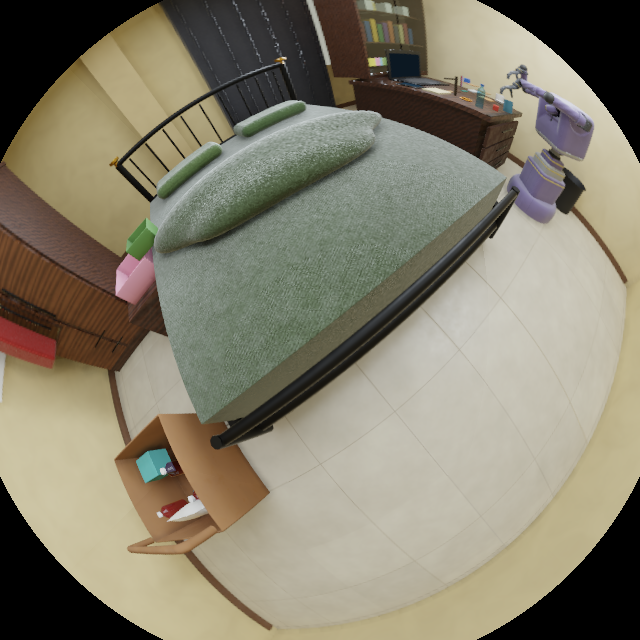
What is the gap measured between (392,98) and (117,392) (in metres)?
3.99

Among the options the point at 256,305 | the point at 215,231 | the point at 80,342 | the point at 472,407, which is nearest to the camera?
the point at 256,305

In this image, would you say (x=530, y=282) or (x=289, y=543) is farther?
(x=530, y=282)

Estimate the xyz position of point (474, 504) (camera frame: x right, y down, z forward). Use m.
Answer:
(0.914, 1.091, 0.688)

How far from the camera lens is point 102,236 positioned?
1730 mm

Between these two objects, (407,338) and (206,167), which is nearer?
(407,338)

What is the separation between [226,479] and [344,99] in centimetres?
485.5

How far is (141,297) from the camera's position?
3.614 feet

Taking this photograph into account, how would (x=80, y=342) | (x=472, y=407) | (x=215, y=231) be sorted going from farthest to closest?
(x=80, y=342), (x=472, y=407), (x=215, y=231)

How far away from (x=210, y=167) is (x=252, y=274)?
4.219 ft

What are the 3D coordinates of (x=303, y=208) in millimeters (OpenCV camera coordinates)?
(-68, -461, 804)

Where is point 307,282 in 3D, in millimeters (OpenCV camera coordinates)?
(-40, -121, 684)

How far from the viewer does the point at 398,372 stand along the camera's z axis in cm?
107.2

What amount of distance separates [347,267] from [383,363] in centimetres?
64.3

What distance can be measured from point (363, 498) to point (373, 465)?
220 mm

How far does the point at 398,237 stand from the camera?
0.67 meters

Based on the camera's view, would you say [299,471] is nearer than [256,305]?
No

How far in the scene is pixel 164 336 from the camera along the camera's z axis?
151.8 centimetres

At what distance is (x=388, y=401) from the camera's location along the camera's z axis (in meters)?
1.03

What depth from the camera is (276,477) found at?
3.310 ft

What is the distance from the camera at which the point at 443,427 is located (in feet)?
3.01

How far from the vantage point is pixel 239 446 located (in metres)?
1.11

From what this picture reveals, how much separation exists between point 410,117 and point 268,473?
295.0 centimetres
